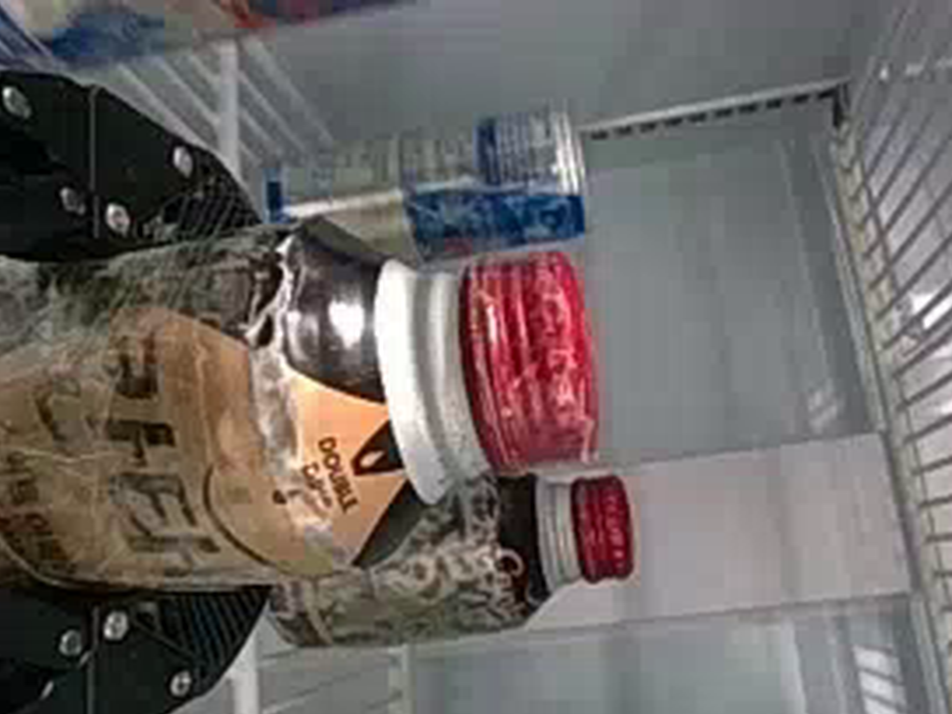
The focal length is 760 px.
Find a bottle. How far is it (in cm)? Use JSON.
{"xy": [197, 411], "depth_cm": 11.5}
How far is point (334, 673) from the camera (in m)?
0.353
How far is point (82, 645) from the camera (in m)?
0.116
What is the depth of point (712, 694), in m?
0.403
